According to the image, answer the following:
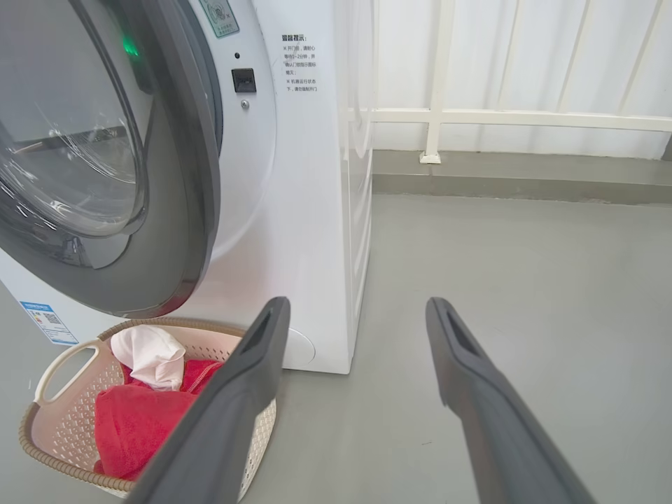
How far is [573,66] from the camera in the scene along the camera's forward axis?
1110 millimetres

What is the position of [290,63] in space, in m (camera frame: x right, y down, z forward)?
(-0.043, -0.178, 0.340)

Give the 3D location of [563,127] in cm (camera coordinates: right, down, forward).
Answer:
(86.2, -47.5, 130.2)

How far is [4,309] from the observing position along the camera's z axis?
2.788ft

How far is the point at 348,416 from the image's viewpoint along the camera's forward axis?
55.8cm

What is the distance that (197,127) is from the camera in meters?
0.260

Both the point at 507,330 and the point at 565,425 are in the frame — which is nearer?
the point at 565,425

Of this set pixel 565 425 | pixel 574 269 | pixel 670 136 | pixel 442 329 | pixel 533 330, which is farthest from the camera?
pixel 670 136

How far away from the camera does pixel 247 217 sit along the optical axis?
1.499 ft

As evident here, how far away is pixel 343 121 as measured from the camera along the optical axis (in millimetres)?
381

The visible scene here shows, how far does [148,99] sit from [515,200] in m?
1.221

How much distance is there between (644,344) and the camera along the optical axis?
64.4cm

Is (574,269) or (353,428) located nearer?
(353,428)

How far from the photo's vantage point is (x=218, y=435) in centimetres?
6.5

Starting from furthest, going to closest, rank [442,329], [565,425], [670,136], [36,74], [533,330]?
1. [670,136]
2. [533,330]
3. [565,425]
4. [36,74]
5. [442,329]

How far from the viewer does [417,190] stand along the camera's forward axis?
1265 mm

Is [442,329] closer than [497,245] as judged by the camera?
Yes

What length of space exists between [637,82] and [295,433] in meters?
1.456

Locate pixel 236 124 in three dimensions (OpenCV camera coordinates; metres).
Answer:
(-0.112, -0.142, 0.400)

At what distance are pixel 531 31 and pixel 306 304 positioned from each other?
1227 millimetres

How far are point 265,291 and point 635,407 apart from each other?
64.7 cm

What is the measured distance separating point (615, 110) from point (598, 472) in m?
1.246

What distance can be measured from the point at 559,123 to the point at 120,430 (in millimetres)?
1469
